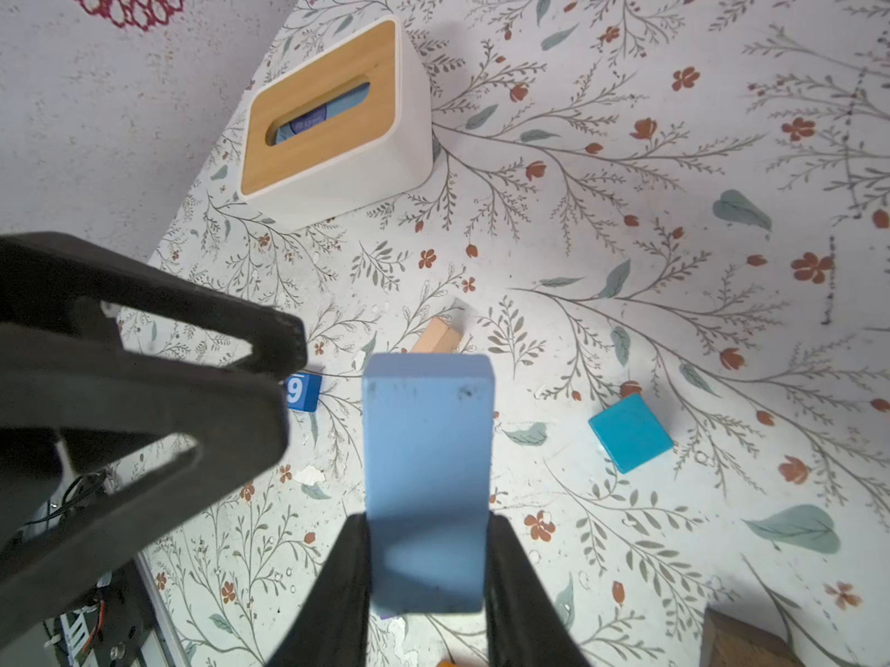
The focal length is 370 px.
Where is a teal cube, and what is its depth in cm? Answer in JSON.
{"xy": [630, 434], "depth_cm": 19.3}
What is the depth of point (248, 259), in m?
0.41
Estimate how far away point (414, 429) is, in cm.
8.0
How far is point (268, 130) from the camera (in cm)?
35.6
